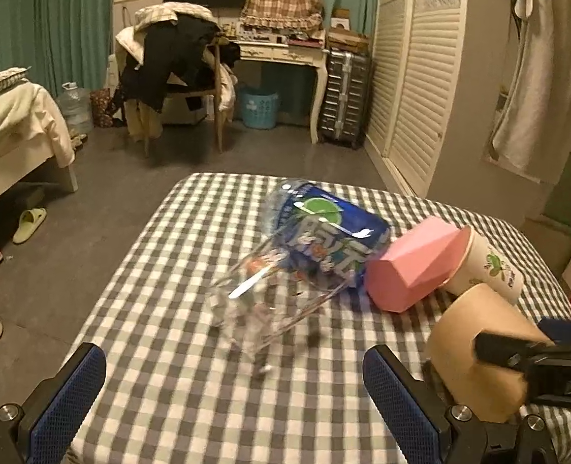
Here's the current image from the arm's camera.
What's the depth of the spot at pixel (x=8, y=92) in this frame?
Approx. 0.726 metres
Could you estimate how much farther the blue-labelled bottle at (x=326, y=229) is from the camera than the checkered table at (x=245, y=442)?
Approx. 0.100 metres
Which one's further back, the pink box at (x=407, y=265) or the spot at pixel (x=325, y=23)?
The spot at pixel (x=325, y=23)
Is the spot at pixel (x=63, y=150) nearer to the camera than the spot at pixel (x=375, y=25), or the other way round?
The spot at pixel (x=63, y=150)
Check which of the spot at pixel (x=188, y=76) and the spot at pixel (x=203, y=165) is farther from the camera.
The spot at pixel (x=203, y=165)
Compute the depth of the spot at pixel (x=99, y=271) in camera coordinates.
Approx. 0.922 metres
